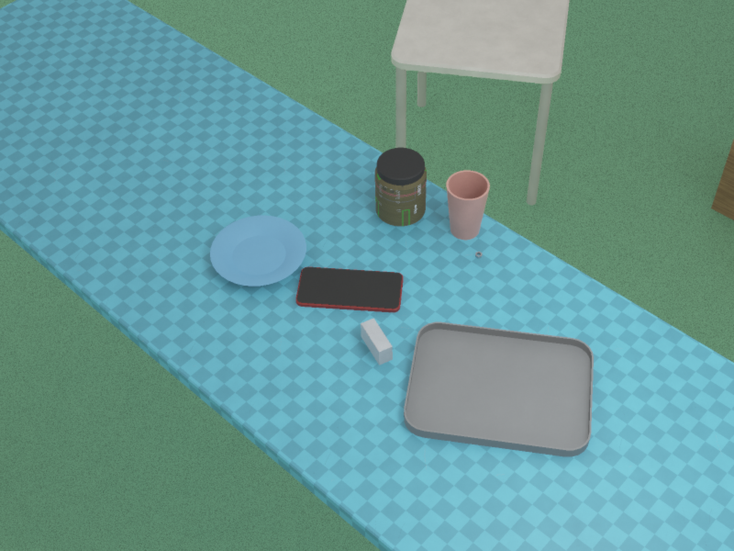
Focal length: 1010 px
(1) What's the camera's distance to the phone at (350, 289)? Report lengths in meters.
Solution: 1.51 metres.
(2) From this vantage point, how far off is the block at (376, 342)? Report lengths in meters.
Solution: 1.41 metres.
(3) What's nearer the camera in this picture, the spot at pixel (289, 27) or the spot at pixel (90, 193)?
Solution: The spot at pixel (90, 193).
